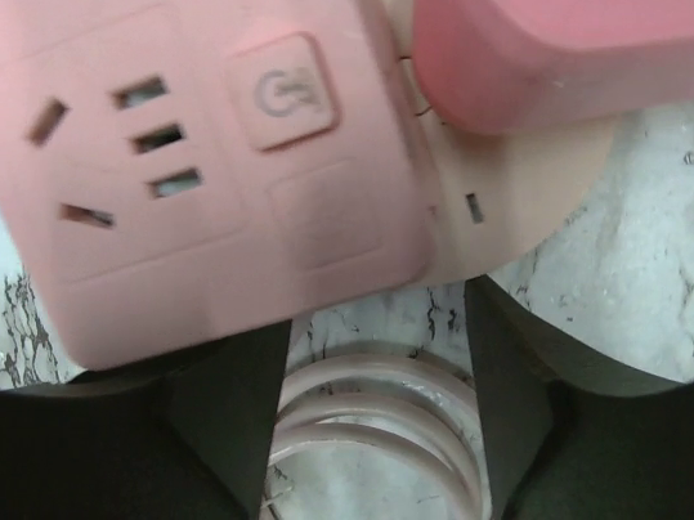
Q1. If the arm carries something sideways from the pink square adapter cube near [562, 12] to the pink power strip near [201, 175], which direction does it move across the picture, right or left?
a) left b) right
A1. a)

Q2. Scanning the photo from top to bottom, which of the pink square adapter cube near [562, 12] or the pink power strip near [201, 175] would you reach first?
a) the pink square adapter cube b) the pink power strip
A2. a)

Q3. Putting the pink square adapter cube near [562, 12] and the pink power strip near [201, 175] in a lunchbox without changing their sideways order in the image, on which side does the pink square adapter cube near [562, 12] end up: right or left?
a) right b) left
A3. a)

